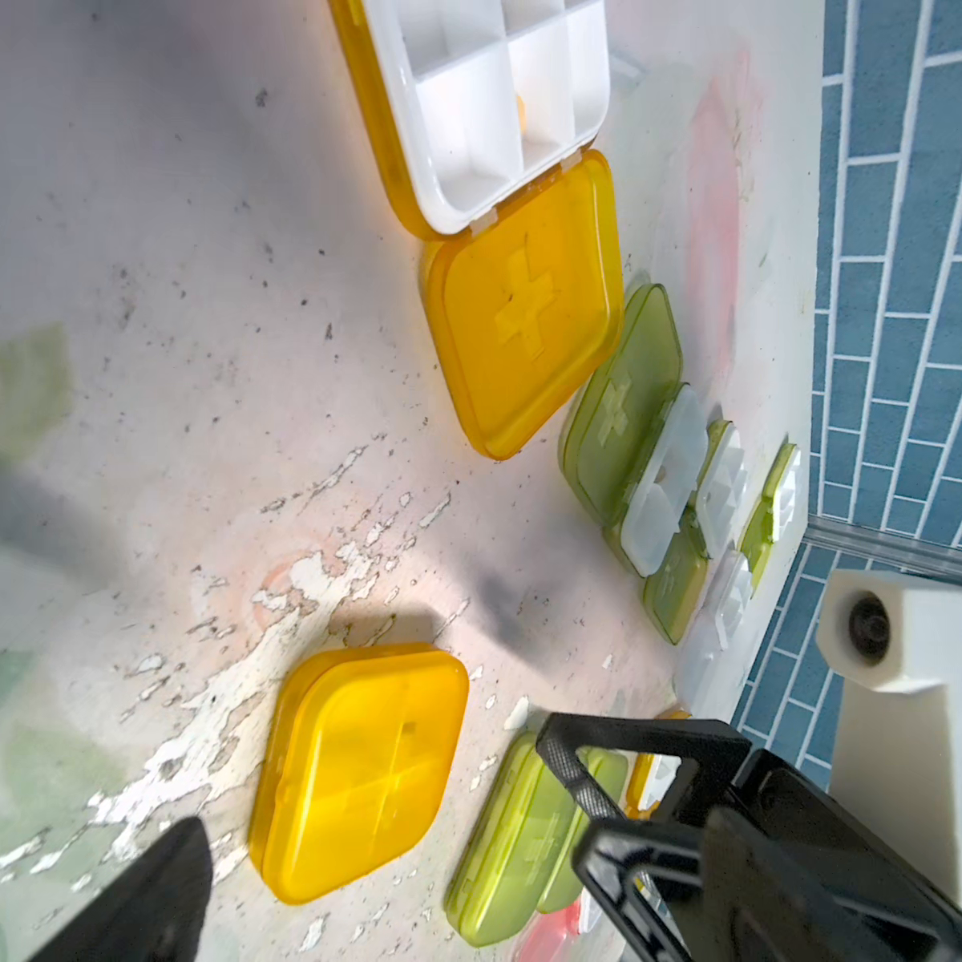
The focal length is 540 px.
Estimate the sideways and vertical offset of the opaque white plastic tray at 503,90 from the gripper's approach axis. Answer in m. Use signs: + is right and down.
[+0.013, -0.117]
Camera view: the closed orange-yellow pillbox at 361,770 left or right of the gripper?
left
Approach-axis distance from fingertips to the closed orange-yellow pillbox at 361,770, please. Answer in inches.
2.1
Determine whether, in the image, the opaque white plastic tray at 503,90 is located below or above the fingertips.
above
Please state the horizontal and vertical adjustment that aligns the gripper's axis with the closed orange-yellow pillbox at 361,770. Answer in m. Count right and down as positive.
[-0.029, +0.054]
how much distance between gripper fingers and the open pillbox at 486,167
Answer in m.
0.153
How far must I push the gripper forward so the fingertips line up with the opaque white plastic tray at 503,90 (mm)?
110
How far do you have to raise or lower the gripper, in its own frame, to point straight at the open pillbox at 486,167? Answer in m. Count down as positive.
-0.101
